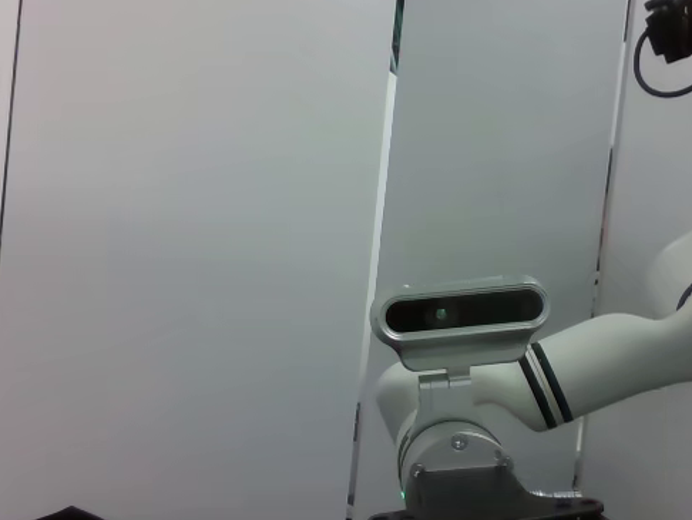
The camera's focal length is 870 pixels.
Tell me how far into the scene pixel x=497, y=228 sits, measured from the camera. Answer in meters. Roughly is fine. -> 1.53
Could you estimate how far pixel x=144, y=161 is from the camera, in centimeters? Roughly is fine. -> 95
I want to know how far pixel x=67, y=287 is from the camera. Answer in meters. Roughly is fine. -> 0.95
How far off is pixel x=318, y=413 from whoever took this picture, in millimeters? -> 945
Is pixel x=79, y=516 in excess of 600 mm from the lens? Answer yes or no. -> Yes.
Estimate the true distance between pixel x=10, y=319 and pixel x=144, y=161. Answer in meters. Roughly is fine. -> 0.22
